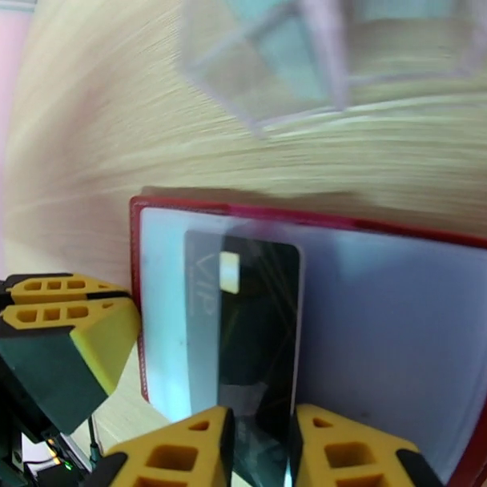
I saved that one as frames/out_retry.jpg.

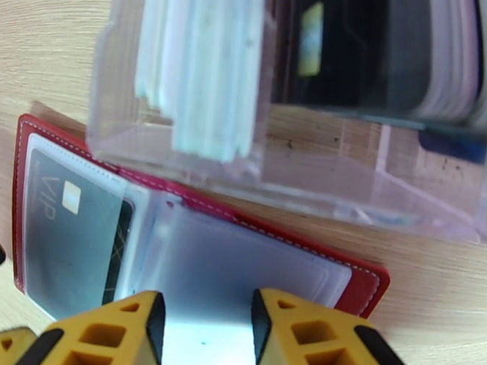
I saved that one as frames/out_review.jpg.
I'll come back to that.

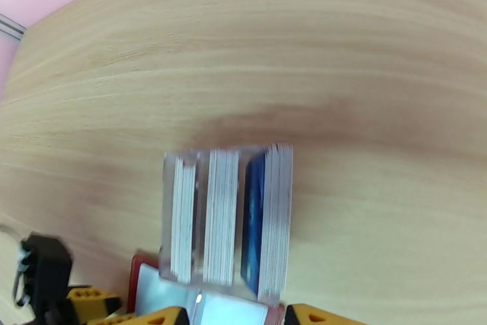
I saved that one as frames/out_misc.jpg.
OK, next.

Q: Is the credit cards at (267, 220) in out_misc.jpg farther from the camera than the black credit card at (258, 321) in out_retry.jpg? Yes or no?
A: Yes
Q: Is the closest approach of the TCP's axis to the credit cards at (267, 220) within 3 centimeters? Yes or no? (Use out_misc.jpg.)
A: Yes
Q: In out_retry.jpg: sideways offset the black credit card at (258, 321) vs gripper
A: 0.2 centimeters to the left
